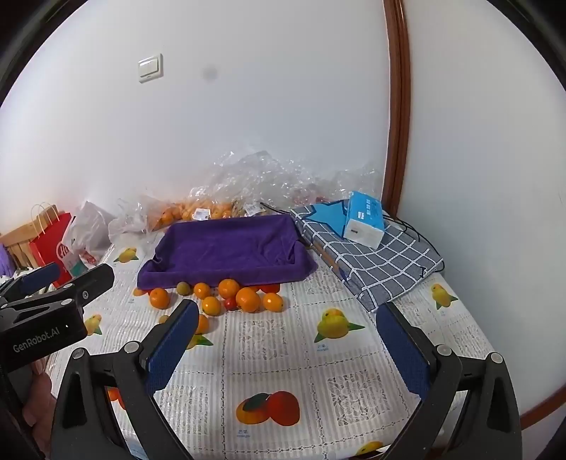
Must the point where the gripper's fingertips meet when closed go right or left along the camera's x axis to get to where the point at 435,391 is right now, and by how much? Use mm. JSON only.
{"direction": "right", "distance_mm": 47}

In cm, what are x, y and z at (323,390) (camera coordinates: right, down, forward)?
(5.1, 20.4, 24.5)

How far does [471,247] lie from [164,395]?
0.722 metres

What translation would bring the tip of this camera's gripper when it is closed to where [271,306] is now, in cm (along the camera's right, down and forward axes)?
(-2.6, 7.5, 22.9)

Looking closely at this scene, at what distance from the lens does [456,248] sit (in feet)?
1.567

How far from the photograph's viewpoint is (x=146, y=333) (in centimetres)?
30.6

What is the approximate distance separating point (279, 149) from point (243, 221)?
10.66 inches

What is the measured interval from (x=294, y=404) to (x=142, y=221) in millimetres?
552

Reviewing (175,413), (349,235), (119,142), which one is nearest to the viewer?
(175,413)

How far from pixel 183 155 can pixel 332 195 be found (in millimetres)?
503

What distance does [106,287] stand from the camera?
11.3 centimetres

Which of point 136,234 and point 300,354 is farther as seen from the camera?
point 136,234

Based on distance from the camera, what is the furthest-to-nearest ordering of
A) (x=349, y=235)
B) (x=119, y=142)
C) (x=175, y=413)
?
1. (x=119, y=142)
2. (x=349, y=235)
3. (x=175, y=413)

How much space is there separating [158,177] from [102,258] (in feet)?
1.092

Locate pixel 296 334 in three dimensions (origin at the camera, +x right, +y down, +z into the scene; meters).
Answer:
(0.016, 0.148, 0.325)

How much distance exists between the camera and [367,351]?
28.9 centimetres

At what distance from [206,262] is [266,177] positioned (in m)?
0.329

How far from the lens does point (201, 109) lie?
546 millimetres

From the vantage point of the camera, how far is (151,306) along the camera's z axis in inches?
14.13

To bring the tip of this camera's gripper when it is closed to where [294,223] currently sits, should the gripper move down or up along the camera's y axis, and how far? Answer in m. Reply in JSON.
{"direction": "up", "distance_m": 0.081}

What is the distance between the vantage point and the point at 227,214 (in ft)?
2.021

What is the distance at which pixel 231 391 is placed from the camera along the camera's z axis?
243mm

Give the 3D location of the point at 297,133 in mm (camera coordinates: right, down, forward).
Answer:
(33, -338, 631)

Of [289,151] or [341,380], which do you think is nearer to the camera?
[341,380]

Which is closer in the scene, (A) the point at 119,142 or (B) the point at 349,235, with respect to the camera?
(B) the point at 349,235

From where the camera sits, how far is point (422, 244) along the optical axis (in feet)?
1.488

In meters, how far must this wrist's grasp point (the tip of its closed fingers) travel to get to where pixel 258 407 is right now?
0.211
